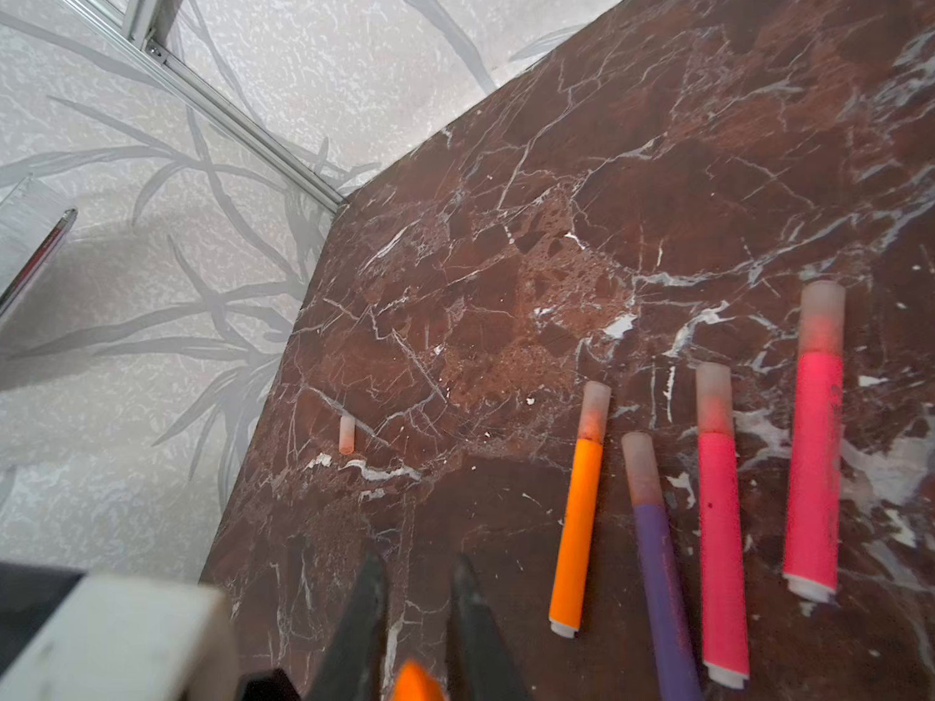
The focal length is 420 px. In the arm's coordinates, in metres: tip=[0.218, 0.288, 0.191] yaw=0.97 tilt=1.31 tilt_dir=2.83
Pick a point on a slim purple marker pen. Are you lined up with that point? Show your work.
Slim purple marker pen: at (661, 585)
Going straight down, the gripper lands at: (690, 643)
Error right in the picture ≈ -0.003 m
Error up in the picture ≈ 0.022 m
Picture right, in the arm's axes = (cos(yaw), sin(yaw)) = (cos(0.97), sin(0.97)) = (0.565, 0.825)
Picture up, in the arm's axes = (-sin(yaw), cos(yaw)) = (-0.825, 0.565)
Move = error right × picture right + error up × picture up = -0.003 × (0.565, 0.825) + 0.022 × (-0.825, 0.565) = (-0.020, 0.010) m
New position = tip + move = (0.218, 0.288) + (-0.020, 0.010) = (0.198, 0.298) m
Length of the move = √((-0.020)² + 0.010²) = 0.022 m
Lined up (within 0.02 m)? 0.022 ≥ 0.02, so no
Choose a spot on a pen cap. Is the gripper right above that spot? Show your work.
Pen cap: at (820, 333)
Going straight down, the gripper lands at: (690, 643)
Error right in the picture ≈ 0.102 m
Error up in the picture ≈ 0.104 m
Picture right, in the arm's axes = (cos(yaw), sin(yaw)) = (cos(0.97), sin(0.97)) = (0.565, 0.825)
Picture up, in the arm's axes = (-sin(yaw), cos(yaw)) = (-0.825, 0.565)
Move = error right × picture right + error up × picture up = 0.102 × (0.565, 0.825) + 0.104 × (-0.825, 0.565) = (-0.028, 0.143) m
New position = tip + move = (0.218, 0.288) + (-0.028, 0.143) = (0.190, 0.431) m
Length of the move = √((-0.028)² + 0.143²) = 0.146 m
Lined up (within 0.02 m)? 0.146 ≥ 0.02, so no
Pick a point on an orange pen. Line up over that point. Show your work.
Orange pen: at (595, 408)
Going straight down, the gripper lands at: (690, 643)
Error right in the picture ≈ -0.008 m
Error up in the picture ≈ 0.114 m
Picture right, in the arm's axes = (cos(yaw), sin(yaw)) = (cos(0.97), sin(0.97)) = (0.565, 0.825)
Picture up, in the arm's axes = (-sin(yaw), cos(yaw)) = (-0.825, 0.565)
Move = error right × picture right + error up × picture up = -0.008 × (0.565, 0.825) + 0.114 × (-0.825, 0.565) = (-0.099, 0.058) m
New position = tip + move = (0.218, 0.288) + (-0.099, 0.058) = (0.119, 0.346) m
Length of the move = √((-0.099)² + 0.058²) = 0.115 m
Lined up before the move (within 0.02 m)? 0.115 ≥ 0.02, so no
